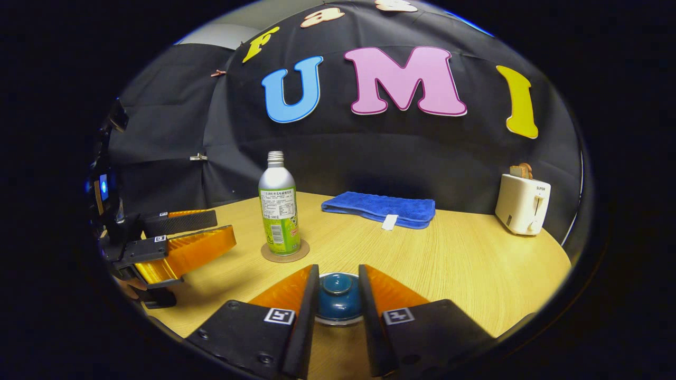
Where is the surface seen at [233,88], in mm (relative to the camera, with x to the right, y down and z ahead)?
(-641, -727, 676)

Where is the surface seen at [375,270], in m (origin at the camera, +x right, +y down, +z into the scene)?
(0.032, 0.075, 0.132)

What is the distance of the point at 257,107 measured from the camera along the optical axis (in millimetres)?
676

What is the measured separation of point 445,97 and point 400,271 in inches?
21.20

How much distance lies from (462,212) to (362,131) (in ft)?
1.610

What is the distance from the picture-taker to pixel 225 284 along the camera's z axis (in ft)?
0.578

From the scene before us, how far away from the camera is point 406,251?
0.301m

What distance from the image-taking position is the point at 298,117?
2.018 feet

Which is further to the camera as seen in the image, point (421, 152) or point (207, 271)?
point (421, 152)

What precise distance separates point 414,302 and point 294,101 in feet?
2.490

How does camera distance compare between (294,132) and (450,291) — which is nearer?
(450,291)

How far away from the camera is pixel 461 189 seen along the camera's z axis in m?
0.467

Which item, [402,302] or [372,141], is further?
[372,141]

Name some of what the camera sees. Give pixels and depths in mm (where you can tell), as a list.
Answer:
- blue teacup lid (338, 298): 109 mm
- wooden table (475, 264)

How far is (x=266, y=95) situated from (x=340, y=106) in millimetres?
397

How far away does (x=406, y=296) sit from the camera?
3.27 inches

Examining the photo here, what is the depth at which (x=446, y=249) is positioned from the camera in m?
0.283

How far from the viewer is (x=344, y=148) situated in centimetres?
60.8
